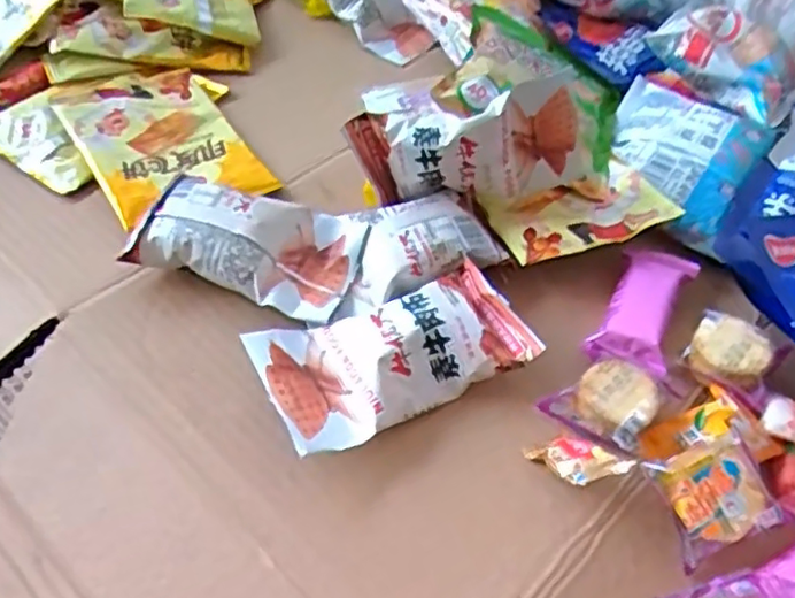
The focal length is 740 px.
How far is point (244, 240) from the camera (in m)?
0.41
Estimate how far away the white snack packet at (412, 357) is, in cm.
39.1
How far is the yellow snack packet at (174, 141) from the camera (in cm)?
50.2
